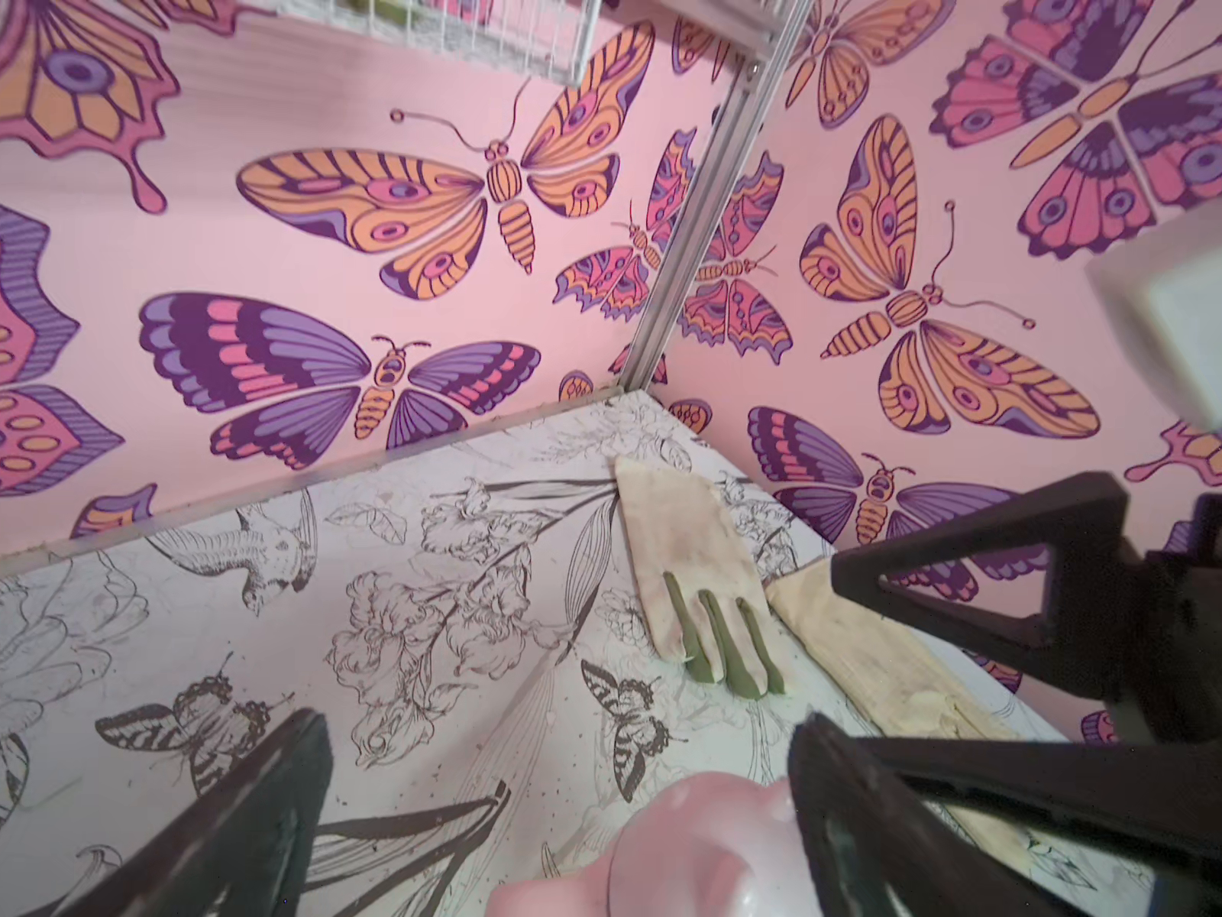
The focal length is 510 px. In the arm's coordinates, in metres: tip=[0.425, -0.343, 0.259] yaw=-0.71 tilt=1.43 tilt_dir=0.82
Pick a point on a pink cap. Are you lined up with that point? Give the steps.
Pink cap: at (687, 837)
Where the gripper would land if lowered straight down: below the picture
Gap right in the picture ≈ 0.063 m
Gap up in the picture ≈ 0.019 m
Picture right, in the arm's axes = (cos(yaw), sin(yaw)) = (cos(-0.71), sin(-0.71)) = (0.758, -0.652)
Picture up, in the arm's axes = (-sin(yaw), cos(yaw)) = (0.652, 0.758)
Move = gap right * picture right + gap up * picture up = 0.063 * (0.758, -0.652) + 0.019 * (0.652, 0.758) = (0.060, -0.027) m
New position = tip + move = (0.425, -0.343) + (0.060, -0.027) = (0.485, -0.370) m
Distance to move = sqrt(0.060^2 + (-0.027)^2) = 0.066 m
Lined up (within 0.02 m)? 0.066 >= 0.02, so no
